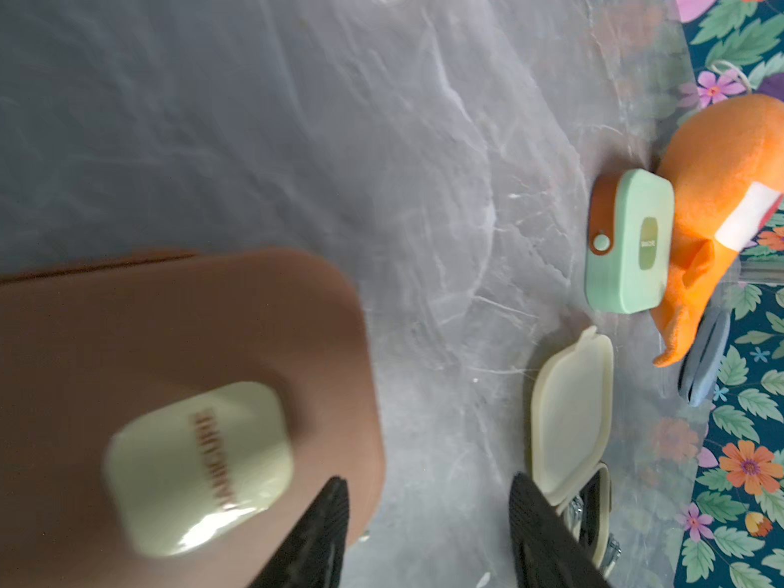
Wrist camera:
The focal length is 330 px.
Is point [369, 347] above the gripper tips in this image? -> Yes.
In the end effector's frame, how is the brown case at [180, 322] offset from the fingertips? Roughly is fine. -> Left by 7 centimetres, then up by 4 centimetres, then forward by 1 centimetre.
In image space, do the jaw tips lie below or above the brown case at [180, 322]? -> The jaw tips appear below the brown case at [180, 322] in the picture.
